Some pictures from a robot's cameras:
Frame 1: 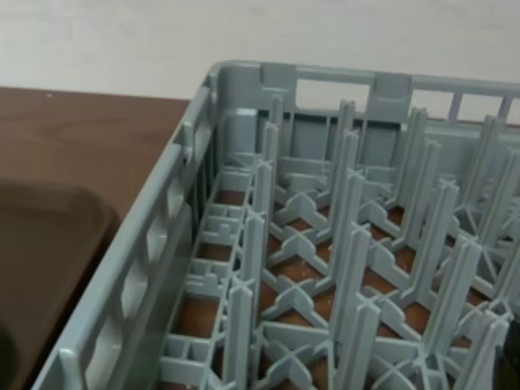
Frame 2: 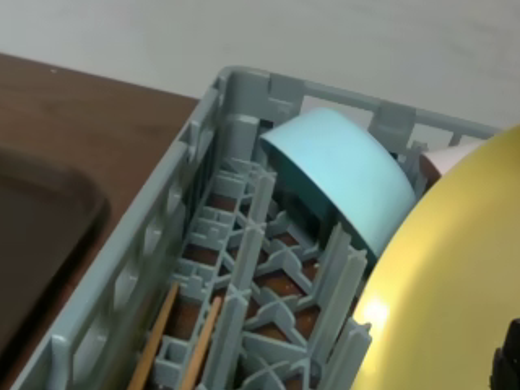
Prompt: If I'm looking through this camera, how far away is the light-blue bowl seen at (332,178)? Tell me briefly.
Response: 0.309 m.

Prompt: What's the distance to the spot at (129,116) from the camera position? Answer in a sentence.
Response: The camera is 0.533 m from the spot at (129,116).

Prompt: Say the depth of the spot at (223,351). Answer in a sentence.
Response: It's roughly 0.234 m from the lens.

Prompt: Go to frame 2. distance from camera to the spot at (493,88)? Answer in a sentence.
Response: That's 0.564 m.

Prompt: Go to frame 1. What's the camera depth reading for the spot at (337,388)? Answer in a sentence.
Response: I'd say 0.247 m.

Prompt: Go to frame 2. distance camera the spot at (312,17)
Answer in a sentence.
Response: It's roughly 0.538 m from the lens.

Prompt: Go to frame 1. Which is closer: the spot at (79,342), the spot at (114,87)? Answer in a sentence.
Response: It's the spot at (79,342).

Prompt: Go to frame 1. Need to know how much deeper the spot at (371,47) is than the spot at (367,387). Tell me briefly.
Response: About 0.271 m.

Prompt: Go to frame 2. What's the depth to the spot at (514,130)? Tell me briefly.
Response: 0.245 m, roughly.

